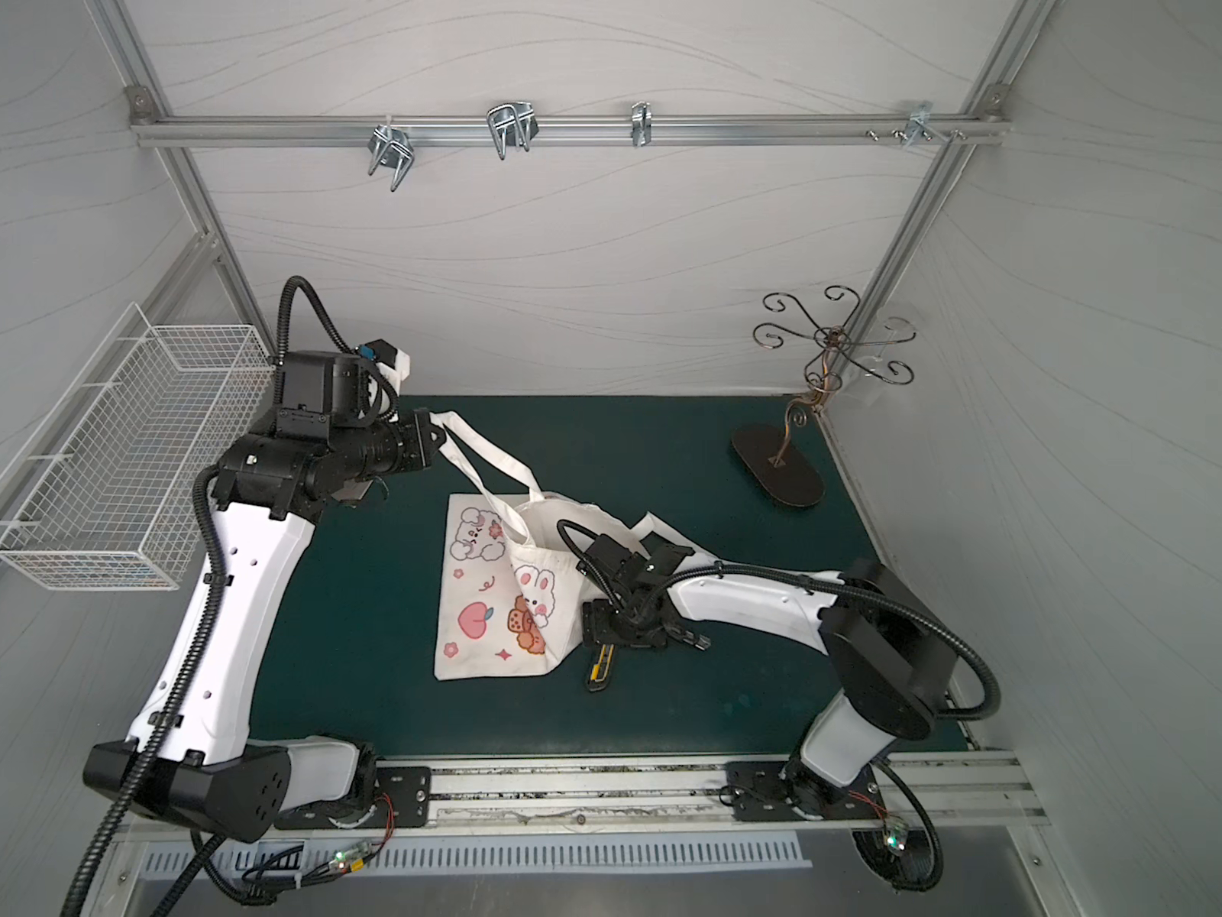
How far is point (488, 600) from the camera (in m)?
0.919
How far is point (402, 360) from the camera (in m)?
0.633
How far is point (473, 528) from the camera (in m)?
1.023
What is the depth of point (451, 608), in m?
0.919
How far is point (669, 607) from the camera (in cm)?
63.2
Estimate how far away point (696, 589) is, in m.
0.596
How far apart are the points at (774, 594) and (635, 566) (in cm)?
20.8
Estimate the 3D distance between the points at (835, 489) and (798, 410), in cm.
20.4
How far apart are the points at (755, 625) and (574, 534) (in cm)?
31.2
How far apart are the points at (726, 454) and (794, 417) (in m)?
0.179
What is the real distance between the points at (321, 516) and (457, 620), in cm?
47.3
